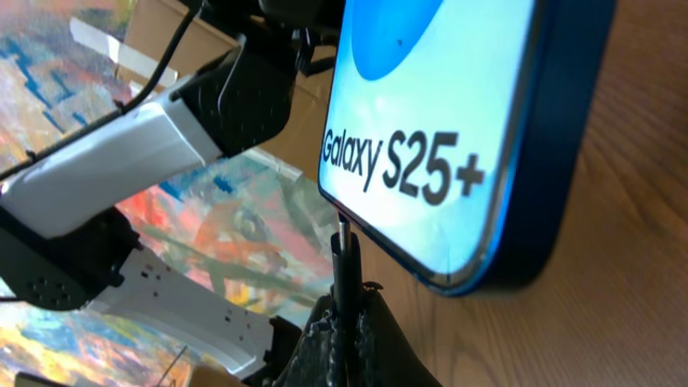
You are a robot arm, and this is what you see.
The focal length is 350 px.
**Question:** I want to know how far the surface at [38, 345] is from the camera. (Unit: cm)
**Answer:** 138.3 cm.

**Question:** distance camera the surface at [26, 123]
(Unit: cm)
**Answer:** 85.9 cm.

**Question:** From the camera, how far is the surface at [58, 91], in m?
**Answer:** 0.826 m.

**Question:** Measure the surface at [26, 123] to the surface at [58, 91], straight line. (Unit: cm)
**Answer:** 13.1 cm.

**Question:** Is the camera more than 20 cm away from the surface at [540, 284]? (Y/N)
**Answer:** Y.

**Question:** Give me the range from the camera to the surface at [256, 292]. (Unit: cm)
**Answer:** 124.4 cm.

